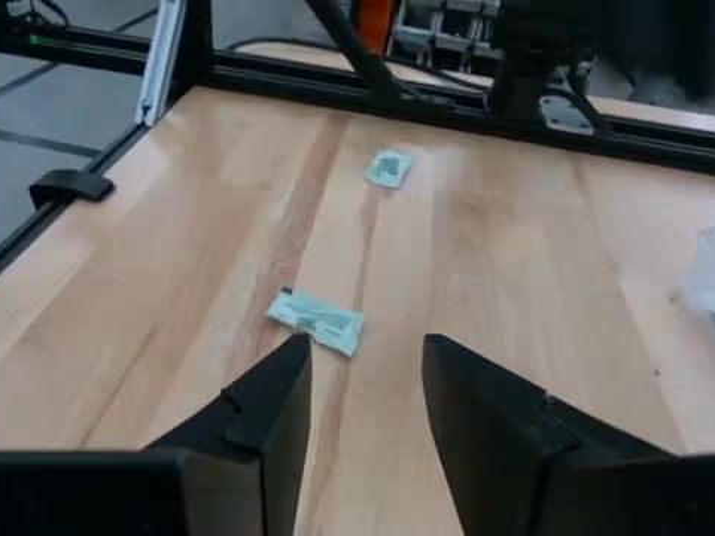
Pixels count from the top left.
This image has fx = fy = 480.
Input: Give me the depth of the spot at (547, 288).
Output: 36.2 cm
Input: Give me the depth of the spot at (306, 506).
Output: 21.9 cm
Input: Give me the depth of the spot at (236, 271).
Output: 32.7 cm
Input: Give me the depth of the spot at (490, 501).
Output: 7.5 cm
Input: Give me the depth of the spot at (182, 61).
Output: 51.2 cm
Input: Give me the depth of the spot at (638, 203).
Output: 47.6 cm
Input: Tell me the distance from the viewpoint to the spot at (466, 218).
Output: 41.6 cm
